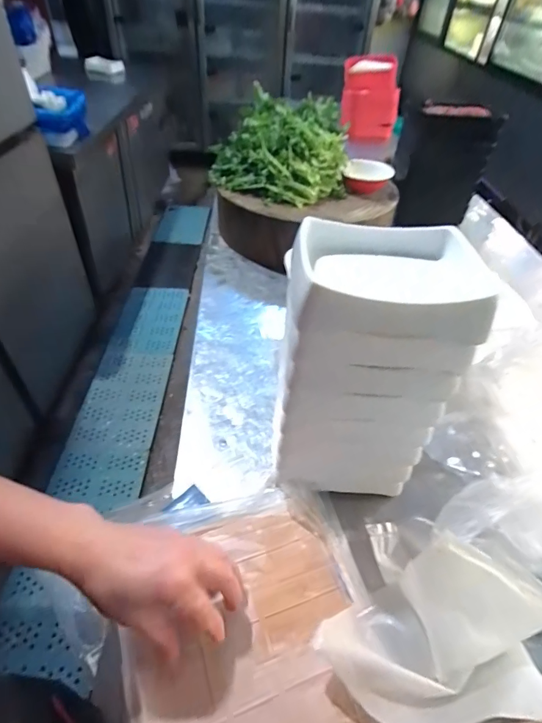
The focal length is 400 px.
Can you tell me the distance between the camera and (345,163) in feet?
2.85

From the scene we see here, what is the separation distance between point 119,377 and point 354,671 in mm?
1453

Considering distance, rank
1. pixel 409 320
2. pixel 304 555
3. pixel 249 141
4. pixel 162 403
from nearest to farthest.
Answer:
1. pixel 409 320
2. pixel 304 555
3. pixel 249 141
4. pixel 162 403

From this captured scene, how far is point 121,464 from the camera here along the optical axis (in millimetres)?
1318

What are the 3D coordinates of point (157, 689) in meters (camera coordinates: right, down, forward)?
(-0.092, 0.267, 0.325)

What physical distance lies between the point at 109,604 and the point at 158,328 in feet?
5.34

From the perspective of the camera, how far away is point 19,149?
105.3 cm

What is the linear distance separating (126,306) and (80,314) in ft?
2.04

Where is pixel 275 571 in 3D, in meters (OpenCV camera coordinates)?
(0.005, 0.210, 0.398)

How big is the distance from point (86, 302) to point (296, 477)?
110.4 cm

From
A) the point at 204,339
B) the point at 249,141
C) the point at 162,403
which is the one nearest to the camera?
the point at 204,339

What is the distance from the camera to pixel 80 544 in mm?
295

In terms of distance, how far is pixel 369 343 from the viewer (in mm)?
317

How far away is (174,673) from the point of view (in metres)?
0.33

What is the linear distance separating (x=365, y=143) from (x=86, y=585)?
63.55 inches

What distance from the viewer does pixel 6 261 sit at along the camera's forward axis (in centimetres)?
103.8

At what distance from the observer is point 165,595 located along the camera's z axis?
293mm

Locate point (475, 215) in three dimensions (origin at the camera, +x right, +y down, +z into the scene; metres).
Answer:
(0.761, -0.544, 1.482)

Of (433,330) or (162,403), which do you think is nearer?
(433,330)

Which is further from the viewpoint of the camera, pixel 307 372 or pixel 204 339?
pixel 204 339

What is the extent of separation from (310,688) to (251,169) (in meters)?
0.85

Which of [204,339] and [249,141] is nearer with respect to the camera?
[204,339]

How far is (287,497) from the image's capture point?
0.45 meters
